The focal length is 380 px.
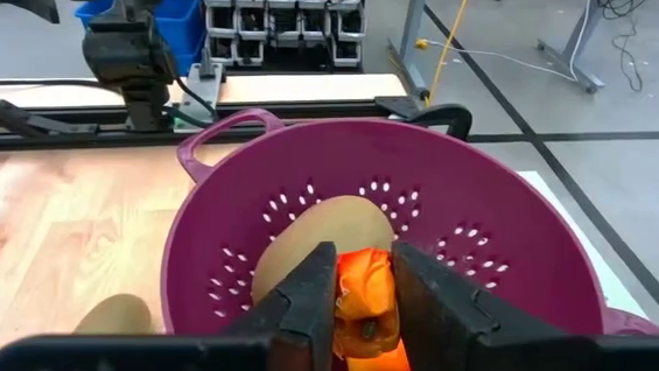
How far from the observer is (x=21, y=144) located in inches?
19.03

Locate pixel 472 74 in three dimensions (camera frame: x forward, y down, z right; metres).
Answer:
(2.585, -0.764, 0.985)

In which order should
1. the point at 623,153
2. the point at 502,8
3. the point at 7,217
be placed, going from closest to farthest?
1. the point at 7,217
2. the point at 623,153
3. the point at 502,8

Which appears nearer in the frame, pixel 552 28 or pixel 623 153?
pixel 623 153

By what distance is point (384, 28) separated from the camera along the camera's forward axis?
2991 mm

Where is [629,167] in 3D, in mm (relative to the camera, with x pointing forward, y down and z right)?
(1933, -93, 1547)

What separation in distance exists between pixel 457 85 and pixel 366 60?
62.8cm

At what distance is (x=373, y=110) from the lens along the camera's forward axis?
57.2 centimetres

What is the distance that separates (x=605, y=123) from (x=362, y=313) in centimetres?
272.5

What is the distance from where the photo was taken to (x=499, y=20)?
11.022 ft

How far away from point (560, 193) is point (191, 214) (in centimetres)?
197.9

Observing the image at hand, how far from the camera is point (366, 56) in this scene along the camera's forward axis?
8.582ft

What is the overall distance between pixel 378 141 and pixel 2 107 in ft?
1.661

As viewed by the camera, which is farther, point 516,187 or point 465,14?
point 465,14

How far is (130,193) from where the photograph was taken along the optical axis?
44.8cm

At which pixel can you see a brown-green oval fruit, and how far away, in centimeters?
[329, 232], 15.8 centimeters

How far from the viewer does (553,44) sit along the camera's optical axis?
303.2 centimetres

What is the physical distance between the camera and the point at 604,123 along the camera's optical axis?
223.2cm
